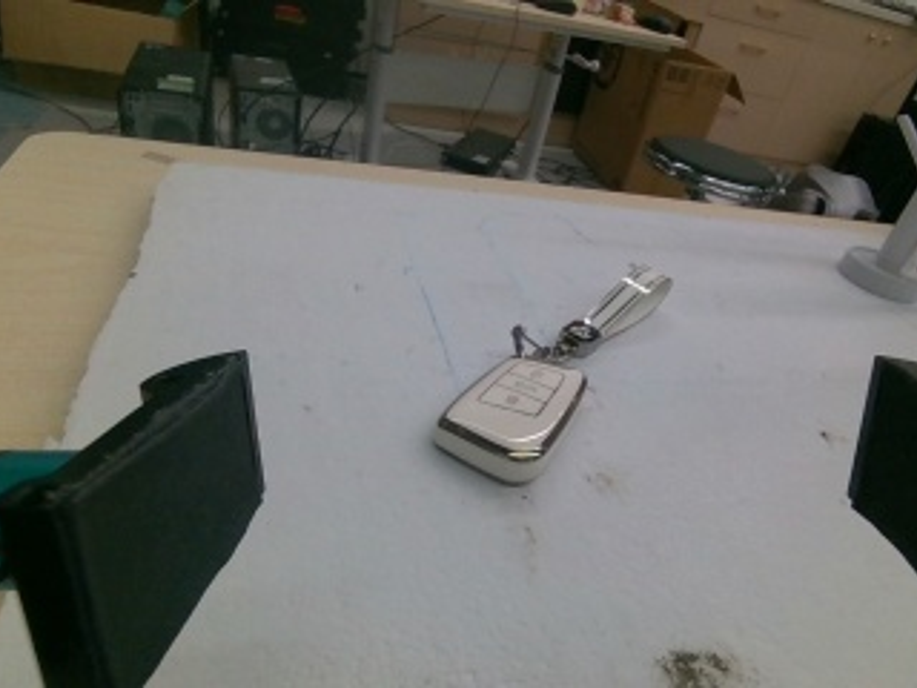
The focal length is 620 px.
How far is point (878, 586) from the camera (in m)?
0.219
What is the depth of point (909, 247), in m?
0.443
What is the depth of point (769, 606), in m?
0.202
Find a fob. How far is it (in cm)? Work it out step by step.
Position in the image: (502, 422)
Opposite edges: (467, 390), (557, 434)
Size in the image = sqrt((557 - 467)^2 + (434 - 390)^2) = 100 px
Physical size ≈ 3.8 cm
Distance from the camera = focal length * physical size / size in the image = 620 * 3.8 / 100 = 23.6 cm
